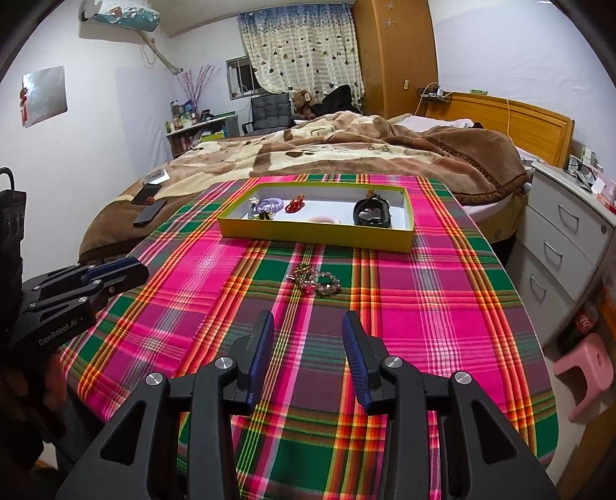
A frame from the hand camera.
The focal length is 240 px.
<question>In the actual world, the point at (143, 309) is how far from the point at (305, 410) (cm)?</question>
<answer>The distance is about 22.9 centimetres.</answer>
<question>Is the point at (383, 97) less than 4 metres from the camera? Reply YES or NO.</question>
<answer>YES</answer>
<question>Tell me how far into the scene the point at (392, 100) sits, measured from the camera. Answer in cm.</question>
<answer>About 163.3 centimetres.</answer>
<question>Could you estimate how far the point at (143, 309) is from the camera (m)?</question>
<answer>Roughly 0.241 metres.</answer>
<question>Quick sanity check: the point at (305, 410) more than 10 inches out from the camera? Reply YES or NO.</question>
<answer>NO</answer>
